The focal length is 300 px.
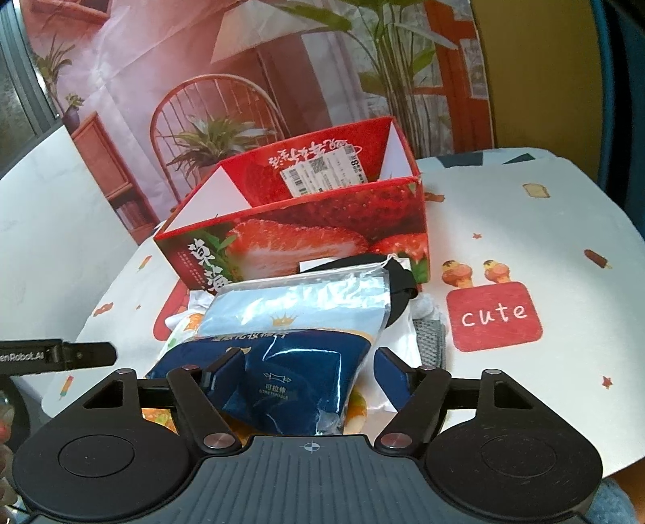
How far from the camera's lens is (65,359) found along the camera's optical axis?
0.461ft

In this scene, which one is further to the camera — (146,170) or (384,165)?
(146,170)

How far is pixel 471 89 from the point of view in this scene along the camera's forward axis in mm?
506

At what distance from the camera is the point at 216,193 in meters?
0.46

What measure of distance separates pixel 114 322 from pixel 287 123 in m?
0.59

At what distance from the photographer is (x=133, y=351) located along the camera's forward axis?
39.6 centimetres

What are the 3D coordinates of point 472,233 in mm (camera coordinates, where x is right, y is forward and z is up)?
(209, 347, 63)

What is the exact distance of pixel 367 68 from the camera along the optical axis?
536mm

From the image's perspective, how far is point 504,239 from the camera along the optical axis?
1.050 feet

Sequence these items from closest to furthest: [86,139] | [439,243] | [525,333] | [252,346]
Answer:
[252,346] → [525,333] → [439,243] → [86,139]

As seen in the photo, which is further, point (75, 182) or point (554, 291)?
point (75, 182)

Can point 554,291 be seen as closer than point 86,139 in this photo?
Yes

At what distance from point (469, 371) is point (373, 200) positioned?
17.3 centimetres

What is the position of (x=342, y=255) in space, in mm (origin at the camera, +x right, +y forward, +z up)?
(32, 305, 28)

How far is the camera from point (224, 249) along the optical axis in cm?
32.4

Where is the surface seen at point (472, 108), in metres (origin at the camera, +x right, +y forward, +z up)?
(0.374, 0.539, 0.401)

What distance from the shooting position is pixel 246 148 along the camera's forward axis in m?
0.72

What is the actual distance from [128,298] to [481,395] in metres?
0.60

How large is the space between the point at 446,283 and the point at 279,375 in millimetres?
231

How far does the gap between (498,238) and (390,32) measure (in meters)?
0.50

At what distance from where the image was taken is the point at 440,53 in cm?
46.7

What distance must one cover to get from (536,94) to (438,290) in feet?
1.82

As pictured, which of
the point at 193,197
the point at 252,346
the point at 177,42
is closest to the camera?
the point at 252,346
